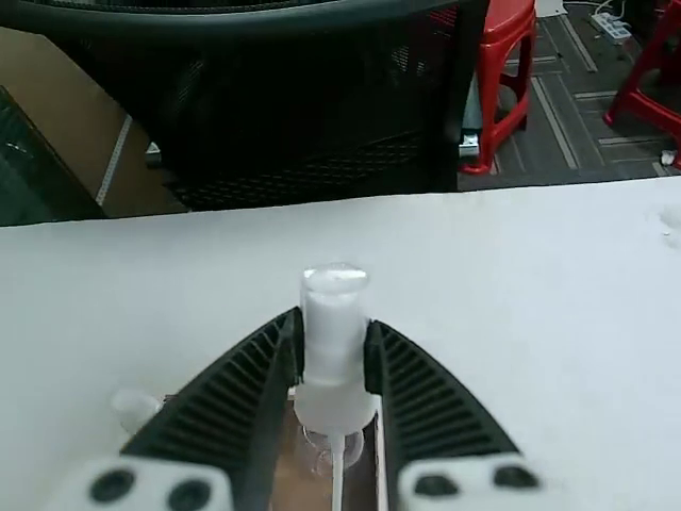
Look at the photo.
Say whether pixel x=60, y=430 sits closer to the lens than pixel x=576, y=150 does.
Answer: yes
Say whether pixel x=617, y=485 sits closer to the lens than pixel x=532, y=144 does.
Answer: yes
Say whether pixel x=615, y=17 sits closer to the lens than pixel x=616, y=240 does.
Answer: no
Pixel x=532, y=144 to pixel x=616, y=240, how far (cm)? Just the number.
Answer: 116.0
